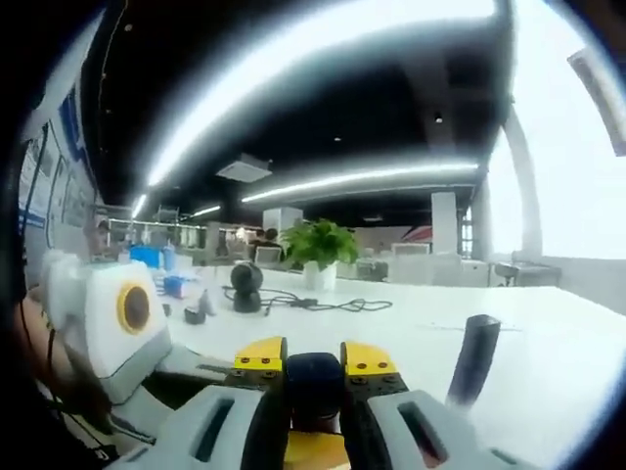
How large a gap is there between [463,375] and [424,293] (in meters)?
0.681

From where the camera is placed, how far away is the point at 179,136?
2.301 metres

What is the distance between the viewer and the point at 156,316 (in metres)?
0.089

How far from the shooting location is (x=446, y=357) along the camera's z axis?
0.878 feet

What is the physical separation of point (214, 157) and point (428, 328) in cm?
395.5

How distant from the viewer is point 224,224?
4859 mm

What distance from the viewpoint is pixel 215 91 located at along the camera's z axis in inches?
64.04

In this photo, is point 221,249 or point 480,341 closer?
point 480,341

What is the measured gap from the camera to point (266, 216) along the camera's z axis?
16.916ft

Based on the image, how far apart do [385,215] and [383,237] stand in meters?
0.534

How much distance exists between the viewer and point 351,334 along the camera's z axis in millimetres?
413

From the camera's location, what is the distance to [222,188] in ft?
14.818

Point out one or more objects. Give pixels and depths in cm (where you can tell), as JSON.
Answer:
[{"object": "dark round cap", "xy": [315, 380], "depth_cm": 7.1}, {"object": "potted plant", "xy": [318, 245], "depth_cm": 85.7}, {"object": "white table", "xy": [548, 333]}, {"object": "cable", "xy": [313, 304]}]

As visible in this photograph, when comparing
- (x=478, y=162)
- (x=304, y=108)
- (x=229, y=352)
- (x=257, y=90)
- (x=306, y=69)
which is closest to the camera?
(x=229, y=352)

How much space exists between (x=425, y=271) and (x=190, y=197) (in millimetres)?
5501

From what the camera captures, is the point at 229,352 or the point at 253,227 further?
the point at 253,227

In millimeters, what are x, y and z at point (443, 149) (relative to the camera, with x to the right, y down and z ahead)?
(1995, -1522, 2760)

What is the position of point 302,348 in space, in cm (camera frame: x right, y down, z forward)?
(-3.8, 19.8, 34.7)
